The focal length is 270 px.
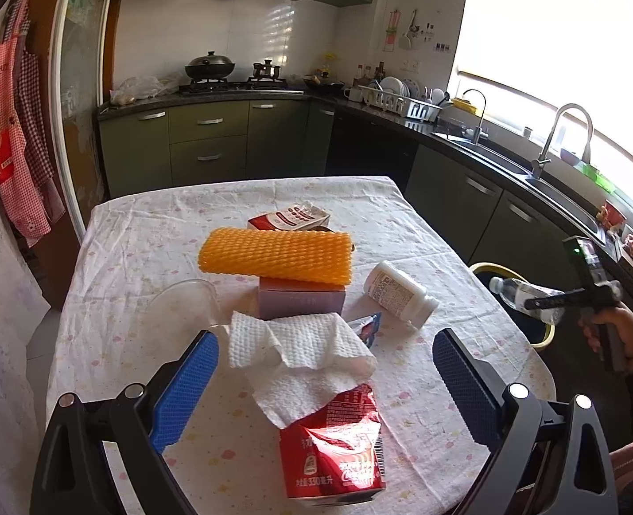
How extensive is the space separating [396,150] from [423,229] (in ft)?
2.447

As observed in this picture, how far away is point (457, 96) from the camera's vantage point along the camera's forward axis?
1.257m

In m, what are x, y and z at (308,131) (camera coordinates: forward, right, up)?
(1.608, -0.053, 0.800)

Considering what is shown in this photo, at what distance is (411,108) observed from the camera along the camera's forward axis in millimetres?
1219

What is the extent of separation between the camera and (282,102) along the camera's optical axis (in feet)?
4.721

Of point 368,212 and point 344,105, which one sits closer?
point 368,212

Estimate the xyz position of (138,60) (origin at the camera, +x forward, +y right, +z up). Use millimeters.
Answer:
(1147, -1177, 1290)

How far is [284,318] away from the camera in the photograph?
0.732ft

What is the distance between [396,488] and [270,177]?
174.8 centimetres

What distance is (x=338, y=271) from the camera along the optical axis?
0.784 feet

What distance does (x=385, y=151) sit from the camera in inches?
45.07

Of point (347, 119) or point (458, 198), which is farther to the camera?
point (347, 119)

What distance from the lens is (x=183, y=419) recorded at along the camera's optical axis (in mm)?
73

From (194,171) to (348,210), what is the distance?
1276mm

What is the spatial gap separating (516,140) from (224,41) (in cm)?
192.9

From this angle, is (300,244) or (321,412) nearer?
(321,412)

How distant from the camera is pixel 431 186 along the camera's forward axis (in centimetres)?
98.5

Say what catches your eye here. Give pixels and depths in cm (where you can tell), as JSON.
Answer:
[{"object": "white jar", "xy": [400, 294], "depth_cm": 28.6}, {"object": "clear cup", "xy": [188, 300]}, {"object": "table", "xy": [117, 243], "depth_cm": 33.0}, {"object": "paper towel", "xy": [298, 358], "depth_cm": 18.0}, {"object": "box", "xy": [300, 300], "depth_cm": 24.0}, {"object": "yellow mesh", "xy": [276, 256]}]
